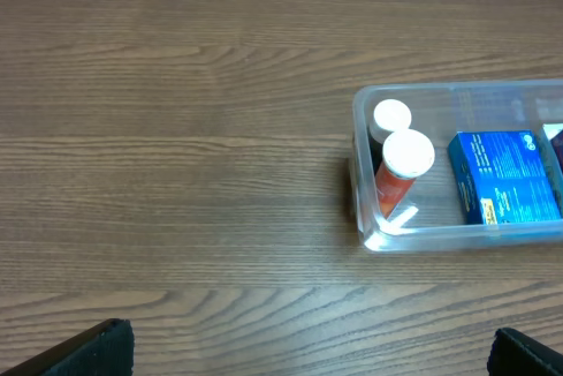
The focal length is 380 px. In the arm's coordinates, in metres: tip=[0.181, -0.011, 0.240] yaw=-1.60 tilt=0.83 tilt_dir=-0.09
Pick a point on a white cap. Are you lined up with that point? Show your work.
White cap: at (406, 145)
Spot straight below the gripper: (286, 349)
Gap right in the image ≈ 0.072 m
Gap up in the image ≈ 0.127 m
Image right, in the arm's axes = (cos(yaw), sin(yaw)) = (cos(-1.60), sin(-1.60)) = (-0.029, -1.000)
Image up, in the arm's axes = (-sin(yaw), cos(yaw)) = (1.000, -0.029)
Move = gap right × image right + gap up × image up = 0.072 × (-0.029, -1.000) + 0.127 × (1.000, -0.029) = (0.125, -0.076) m
Target = tip + move = (0.181, -0.011) + (0.125, -0.076) = (0.306, -0.087) m
Length of the move = √(0.125² + (-0.076)²) = 0.146 m
Lined up (within 0.02 m)? 0.146 ≥ 0.02, so no
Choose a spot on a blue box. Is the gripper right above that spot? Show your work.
Blue box: at (504, 186)
Spot straight below the gripper: (286, 349)
Gap right in the image ≈ 0.206 m
Gap up in the image ≈ 0.151 m
Image right, in the arm's axes = (cos(yaw), sin(yaw)) = (cos(-1.60), sin(-1.60)) = (-0.029, -1.000)
Image up, in the arm's axes = (-sin(yaw), cos(yaw)) = (1.000, -0.029)
Move = gap right × image right + gap up × image up = 0.206 × (-0.029, -1.000) + 0.151 × (1.000, -0.029) = (0.145, -0.210) m
Target = tip + move = (0.181, -0.011) + (0.145, -0.210) = (0.326, -0.221) m
Length of the move = √(0.145² + (-0.210)²) = 0.255 m
Lined up (within 0.02 m)? 0.255 ≥ 0.02, so no
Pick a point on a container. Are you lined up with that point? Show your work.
Container: at (511, 105)
Spot straight below the gripper: (286, 349)
Gap right in the image ≈ 0.204 m
Gap up in the image ≈ 0.218 m
Image right, in the arm's axes = (cos(yaw), sin(yaw)) = (cos(-1.60), sin(-1.60)) = (-0.029, -1.000)
Image up, in the arm's axes = (-sin(yaw), cos(yaw)) = (1.000, -0.029)
Move = gap right × image right + gap up × image up = 0.204 × (-0.029, -1.000) + 0.218 × (1.000, -0.029) = (0.212, -0.210) m
Target = tip + move = (0.181, -0.011) + (0.212, -0.210) = (0.393, -0.221) m
Length of the move = √(0.212² + (-0.210)²) = 0.298 m
Lined up (within 0.02 m)? 0.298 ≥ 0.02, so no
